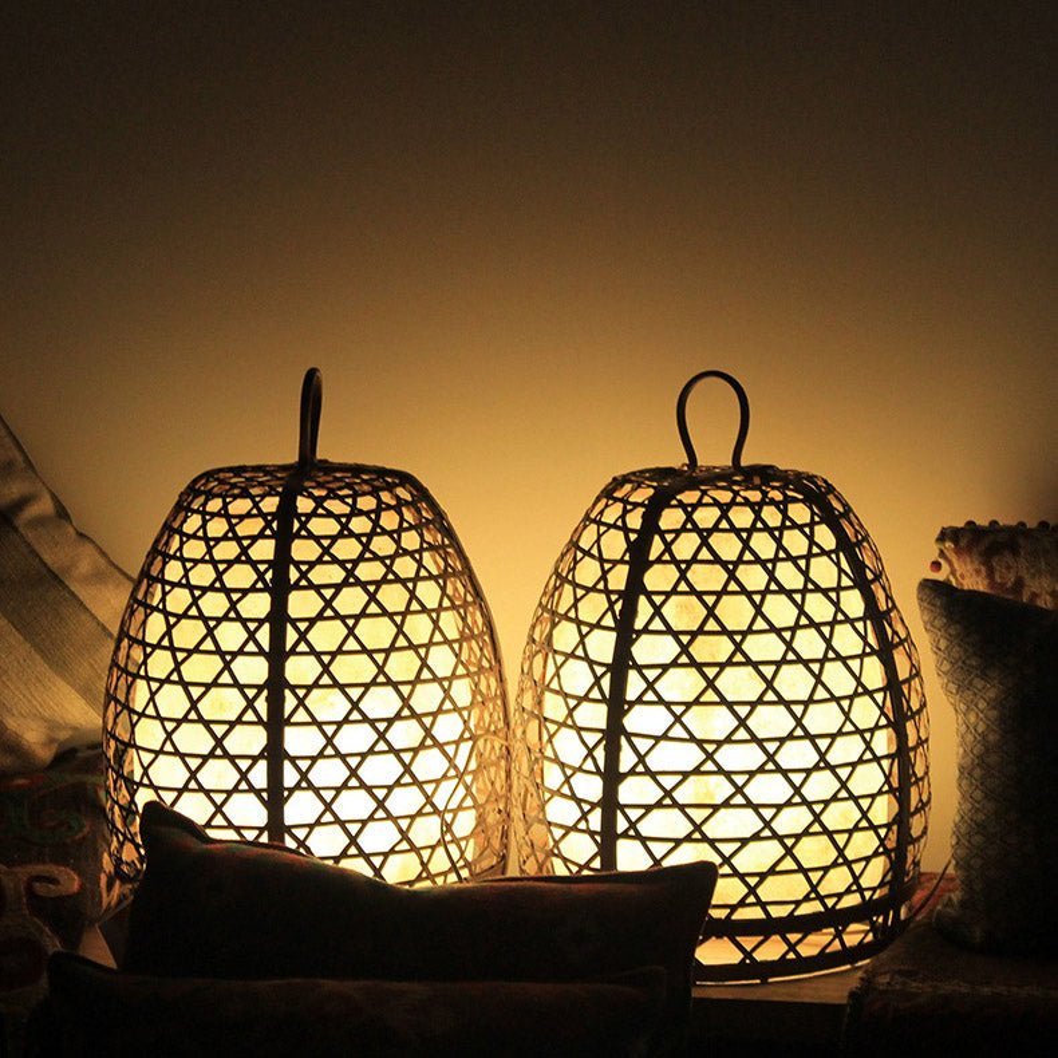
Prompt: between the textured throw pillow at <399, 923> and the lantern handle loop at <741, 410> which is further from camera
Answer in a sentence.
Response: Ranking the textured throw pillow at <399, 923> and the lantern handle loop at <741, 410> by depth, the farther comes out as the lantern handle loop.

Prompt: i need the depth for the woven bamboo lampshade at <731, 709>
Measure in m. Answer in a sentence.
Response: The z-distance from the camera to the woven bamboo lampshade at <731, 709> is 1.50m.

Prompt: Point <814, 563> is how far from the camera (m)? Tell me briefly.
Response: Along the camera's viewing axis, point <814, 563> is 1.56m out.

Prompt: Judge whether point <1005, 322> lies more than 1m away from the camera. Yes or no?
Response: Yes.

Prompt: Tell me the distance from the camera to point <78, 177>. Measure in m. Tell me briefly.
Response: From the viewpoint of this photo, point <78, 177> is 2.01m away.

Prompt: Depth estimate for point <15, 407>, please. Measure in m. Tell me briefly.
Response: Point <15, 407> lies at roughly 2.07m from the camera.

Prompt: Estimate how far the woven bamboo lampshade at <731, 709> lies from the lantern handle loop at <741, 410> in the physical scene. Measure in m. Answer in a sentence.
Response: distance from the lantern handle loop at <741, 410> to the woven bamboo lampshade at <731, 709> is roughly 0.31m

